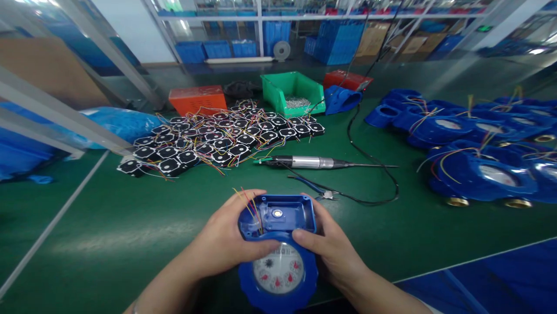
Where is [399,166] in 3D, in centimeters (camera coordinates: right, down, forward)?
(32.5, 3.1, 35.2)

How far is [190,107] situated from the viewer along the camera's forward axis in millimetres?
449

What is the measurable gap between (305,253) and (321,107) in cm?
50.9

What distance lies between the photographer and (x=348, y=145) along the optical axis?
1.344 feet

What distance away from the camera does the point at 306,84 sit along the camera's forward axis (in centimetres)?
50.4

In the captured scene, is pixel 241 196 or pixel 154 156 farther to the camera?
pixel 154 156

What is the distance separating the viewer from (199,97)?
1.418ft

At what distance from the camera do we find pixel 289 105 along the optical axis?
495 mm

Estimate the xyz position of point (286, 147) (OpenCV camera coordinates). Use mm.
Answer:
(42, -37, 411)

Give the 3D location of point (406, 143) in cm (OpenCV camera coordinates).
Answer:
(40.9, -5.7, 42.0)

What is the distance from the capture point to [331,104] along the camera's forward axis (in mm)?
486

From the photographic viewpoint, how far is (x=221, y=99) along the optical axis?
1.479 ft

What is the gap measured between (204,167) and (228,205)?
20.8 centimetres

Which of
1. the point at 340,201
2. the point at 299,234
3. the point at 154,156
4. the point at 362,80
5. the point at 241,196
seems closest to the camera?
the point at 299,234

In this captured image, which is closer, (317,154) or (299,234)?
(299,234)

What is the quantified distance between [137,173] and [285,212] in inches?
14.46

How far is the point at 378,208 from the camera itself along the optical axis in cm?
28.4

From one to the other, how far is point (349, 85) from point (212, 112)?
53.0 centimetres

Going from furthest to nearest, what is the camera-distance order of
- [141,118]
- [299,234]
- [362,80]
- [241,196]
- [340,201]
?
[362,80]
[141,118]
[340,201]
[241,196]
[299,234]

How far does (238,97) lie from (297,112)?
1.060 ft

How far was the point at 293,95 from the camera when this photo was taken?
614 millimetres

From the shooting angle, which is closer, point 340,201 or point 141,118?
point 340,201

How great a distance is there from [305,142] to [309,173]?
5.34 inches
